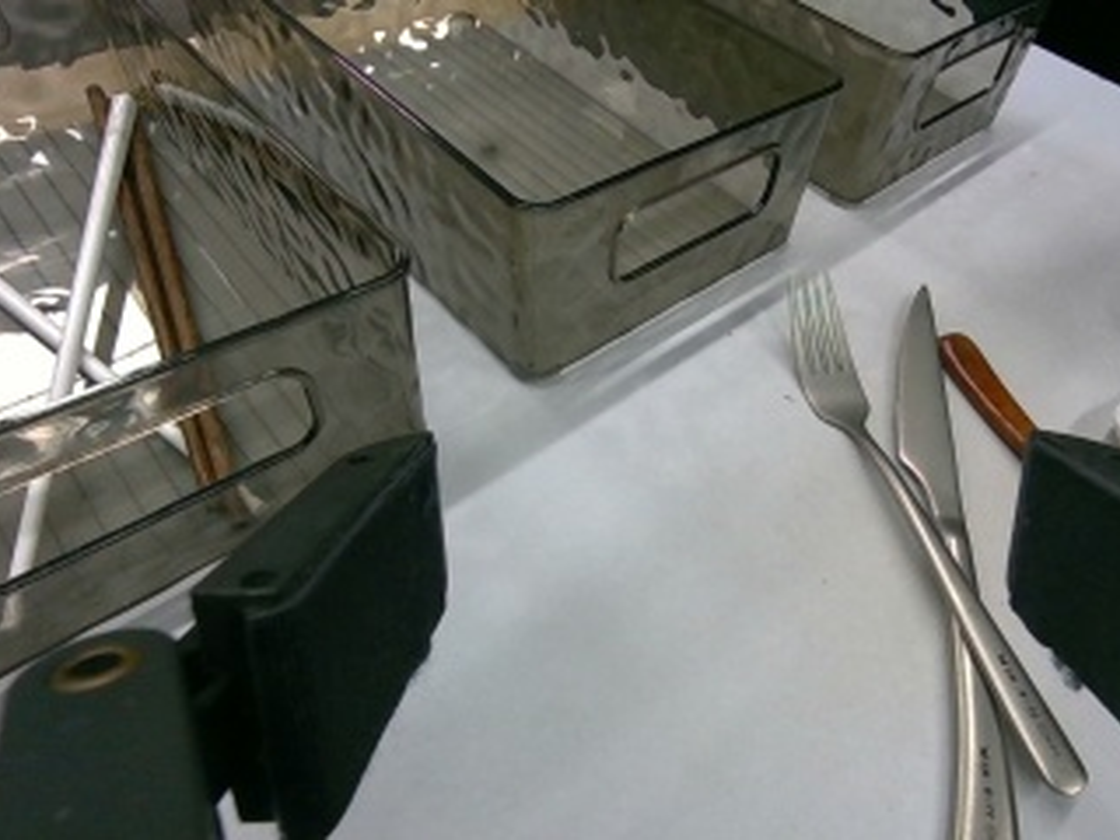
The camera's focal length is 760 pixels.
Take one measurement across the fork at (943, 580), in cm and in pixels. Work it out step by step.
True span ≈ 20.0 cm
Endpoints: (791, 288), (1050, 785)
Span in pixels = sqrt((1050 - 791)^2 + (785 - 288)^2) = 560 px
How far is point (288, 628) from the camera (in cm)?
6.2
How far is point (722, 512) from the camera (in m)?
0.251
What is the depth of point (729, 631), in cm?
22.5
